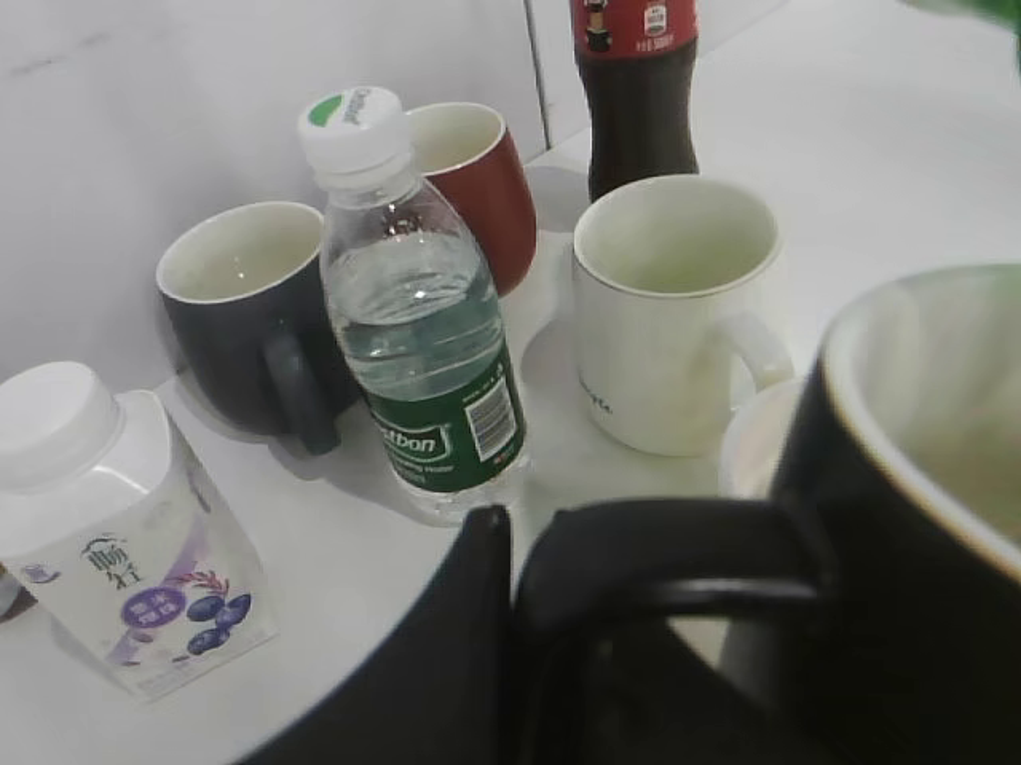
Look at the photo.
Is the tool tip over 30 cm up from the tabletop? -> no
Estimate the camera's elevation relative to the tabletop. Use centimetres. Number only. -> 26.7
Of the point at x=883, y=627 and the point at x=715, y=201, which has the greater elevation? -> point at x=883, y=627
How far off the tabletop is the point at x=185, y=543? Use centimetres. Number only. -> 6.7
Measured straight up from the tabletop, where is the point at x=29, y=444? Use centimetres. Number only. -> 11.9
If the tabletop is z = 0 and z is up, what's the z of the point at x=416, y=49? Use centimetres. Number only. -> 10.0
